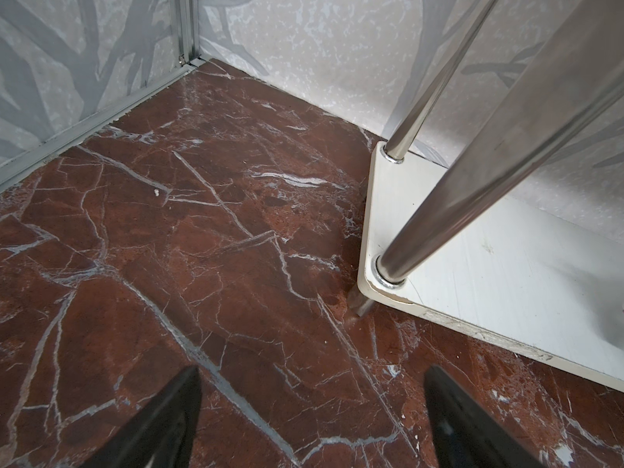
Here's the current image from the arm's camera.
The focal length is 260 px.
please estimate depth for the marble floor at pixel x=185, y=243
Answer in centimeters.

24.7 centimeters

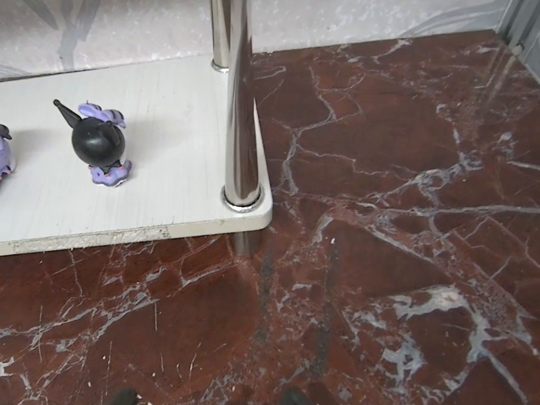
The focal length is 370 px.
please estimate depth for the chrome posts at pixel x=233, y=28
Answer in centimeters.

17.0 centimeters

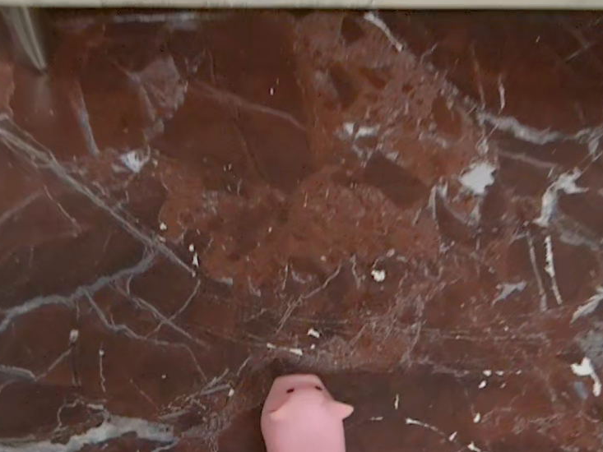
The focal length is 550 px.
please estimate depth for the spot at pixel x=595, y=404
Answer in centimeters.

26.8 centimeters

